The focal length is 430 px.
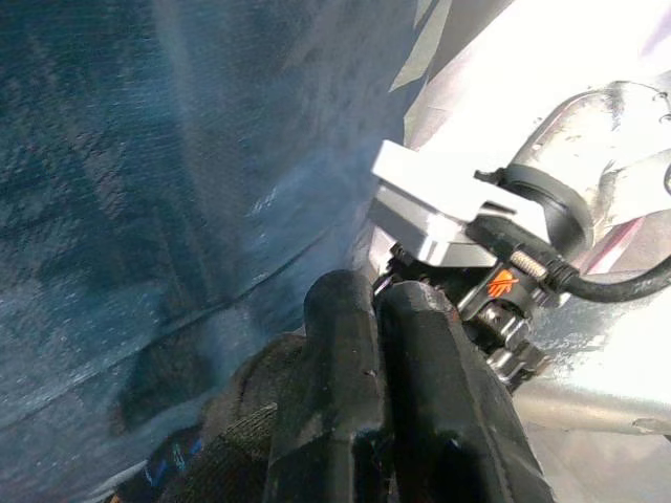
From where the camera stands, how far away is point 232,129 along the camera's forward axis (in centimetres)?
20.9

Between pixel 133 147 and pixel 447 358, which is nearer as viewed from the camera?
pixel 447 358

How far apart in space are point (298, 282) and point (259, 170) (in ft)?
0.51

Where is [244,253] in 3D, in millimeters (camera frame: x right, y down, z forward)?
(-62, 1, 288)

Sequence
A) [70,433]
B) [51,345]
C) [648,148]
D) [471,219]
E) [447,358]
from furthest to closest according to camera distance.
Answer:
[70,433], [51,345], [648,148], [471,219], [447,358]

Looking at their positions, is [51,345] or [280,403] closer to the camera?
[280,403]

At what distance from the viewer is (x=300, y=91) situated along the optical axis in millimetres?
234

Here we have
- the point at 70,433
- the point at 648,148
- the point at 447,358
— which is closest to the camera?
the point at 447,358

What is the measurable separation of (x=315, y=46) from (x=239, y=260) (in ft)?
0.47

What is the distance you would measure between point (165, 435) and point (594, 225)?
37.5 cm

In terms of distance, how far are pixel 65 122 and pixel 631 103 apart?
215mm

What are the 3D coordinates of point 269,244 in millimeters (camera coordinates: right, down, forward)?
(-48, -5, 308)

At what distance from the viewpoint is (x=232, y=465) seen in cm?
8.1

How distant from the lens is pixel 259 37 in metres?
0.18

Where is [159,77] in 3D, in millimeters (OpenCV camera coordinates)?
(-66, -66, 160)

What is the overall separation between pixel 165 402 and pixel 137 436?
4.0 cm

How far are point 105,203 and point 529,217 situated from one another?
166mm

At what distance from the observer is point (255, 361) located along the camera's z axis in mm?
120

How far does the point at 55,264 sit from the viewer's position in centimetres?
18.6

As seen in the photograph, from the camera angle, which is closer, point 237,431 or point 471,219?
point 237,431

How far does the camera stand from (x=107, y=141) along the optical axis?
0.534 ft

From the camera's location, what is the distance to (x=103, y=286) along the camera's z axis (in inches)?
8.45

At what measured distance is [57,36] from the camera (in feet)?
0.41
